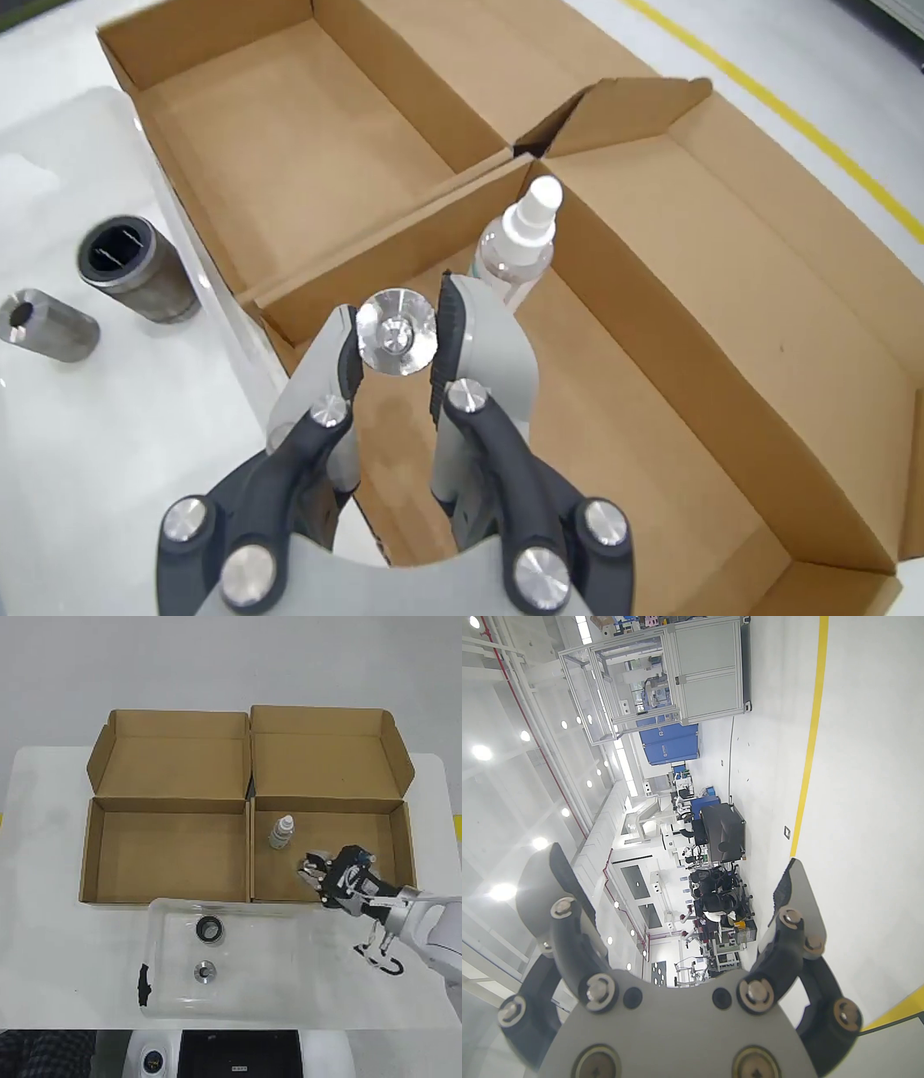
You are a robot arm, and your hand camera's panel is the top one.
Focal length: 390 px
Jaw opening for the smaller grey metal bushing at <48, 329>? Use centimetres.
Around 3.8 centimetres, I'd say.
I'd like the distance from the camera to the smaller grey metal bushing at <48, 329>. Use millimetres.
244 millimetres.
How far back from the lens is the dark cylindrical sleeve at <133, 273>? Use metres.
Around 0.230 metres.
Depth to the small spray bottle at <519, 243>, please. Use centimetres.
18.7 centimetres, roughly.
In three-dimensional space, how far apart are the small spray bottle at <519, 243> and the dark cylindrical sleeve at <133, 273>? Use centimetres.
Close to 22.3 centimetres.
